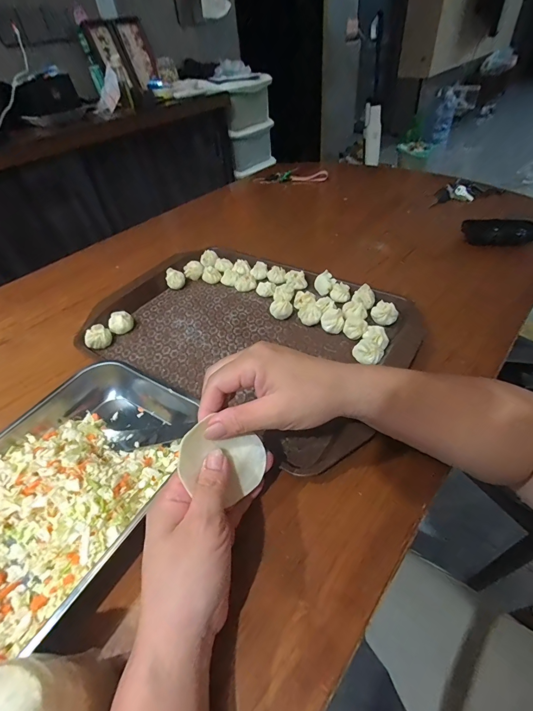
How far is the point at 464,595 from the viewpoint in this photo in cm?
50.0

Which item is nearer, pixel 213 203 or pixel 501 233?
pixel 501 233

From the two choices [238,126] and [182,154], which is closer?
[182,154]

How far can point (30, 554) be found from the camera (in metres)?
0.282

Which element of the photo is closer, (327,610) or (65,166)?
(327,610)

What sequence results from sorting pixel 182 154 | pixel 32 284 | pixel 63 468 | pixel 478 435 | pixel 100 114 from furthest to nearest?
pixel 182 154 → pixel 100 114 → pixel 32 284 → pixel 63 468 → pixel 478 435

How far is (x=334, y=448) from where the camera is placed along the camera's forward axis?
32.9 cm

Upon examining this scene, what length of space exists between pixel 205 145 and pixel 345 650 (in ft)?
6.241

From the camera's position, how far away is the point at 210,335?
46.1 cm

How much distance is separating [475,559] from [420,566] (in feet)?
1.838

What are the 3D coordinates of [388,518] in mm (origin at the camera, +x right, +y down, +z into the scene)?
(103, 138, 285)

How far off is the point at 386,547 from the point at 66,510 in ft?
0.873

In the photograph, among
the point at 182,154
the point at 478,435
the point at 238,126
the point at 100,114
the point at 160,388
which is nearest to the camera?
the point at 478,435

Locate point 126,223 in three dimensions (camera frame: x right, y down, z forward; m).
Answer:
(-0.603, -0.569, 1.458)

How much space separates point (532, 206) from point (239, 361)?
2.775 ft

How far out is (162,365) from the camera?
0.430 metres

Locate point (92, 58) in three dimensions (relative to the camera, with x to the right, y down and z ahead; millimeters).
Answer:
(-722, -1231, 1399)

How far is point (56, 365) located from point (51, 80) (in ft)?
4.103

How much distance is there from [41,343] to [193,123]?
1494 millimetres

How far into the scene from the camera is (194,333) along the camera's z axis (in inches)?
18.45

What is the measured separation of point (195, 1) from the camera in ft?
5.434

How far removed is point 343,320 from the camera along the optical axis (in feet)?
1.452

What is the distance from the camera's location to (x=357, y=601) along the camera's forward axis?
0.814 feet
